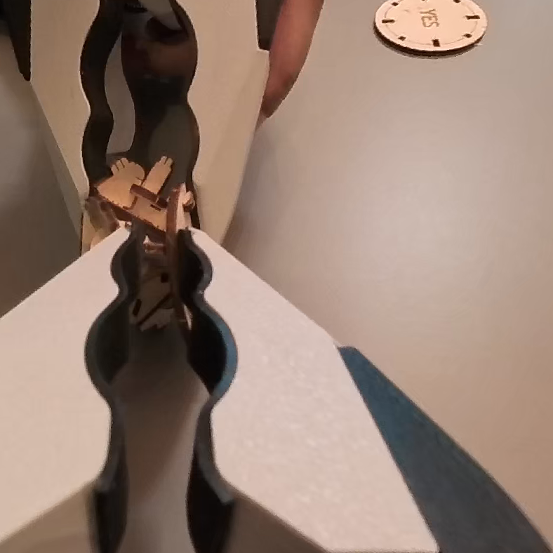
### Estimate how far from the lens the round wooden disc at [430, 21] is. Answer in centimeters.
31.0

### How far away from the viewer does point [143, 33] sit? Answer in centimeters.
22.5

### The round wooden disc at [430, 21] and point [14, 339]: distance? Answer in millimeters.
288

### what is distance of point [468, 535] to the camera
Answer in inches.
2.8

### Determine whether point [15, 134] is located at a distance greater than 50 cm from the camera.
No

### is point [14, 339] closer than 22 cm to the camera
Yes

